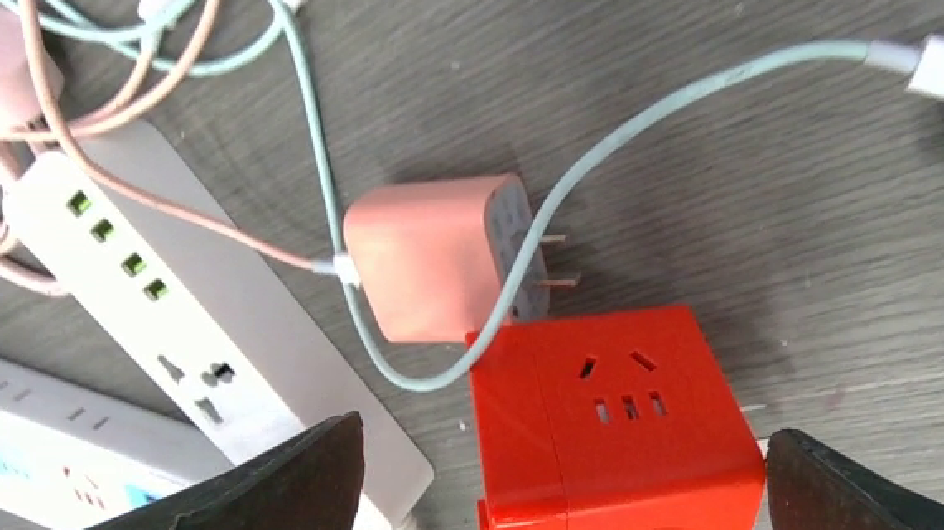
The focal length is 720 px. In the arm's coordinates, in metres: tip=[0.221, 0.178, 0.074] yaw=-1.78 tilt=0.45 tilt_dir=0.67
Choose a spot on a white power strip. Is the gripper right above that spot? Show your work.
White power strip: pixel (88, 454)
Spot straight below the gripper: (569, 431)
Gap right in the image ≈ -0.224 m
Gap up in the image ≈ -0.102 m
Image right, in the arm's axes = (cos(yaw), sin(yaw)) = (cos(-1.78), sin(-1.78)) = (-0.208, -0.978)
Image up, in the arm's axes = (-sin(yaw), cos(yaw)) = (0.978, -0.208)
Move = gap right · image right + gap up · image up = -0.224 · (-0.208, -0.978) + (-0.102) · (0.978, -0.208) = (-0.053, 0.240) m
Target = tip + move = (0.221, 0.178) + (-0.053, 0.240) = (0.168, 0.418) m
Distance to move = √((-0.053)² + 0.240²) = 0.246 m
Lined up (within 0.02 m)? 0.246 ≥ 0.02, so no
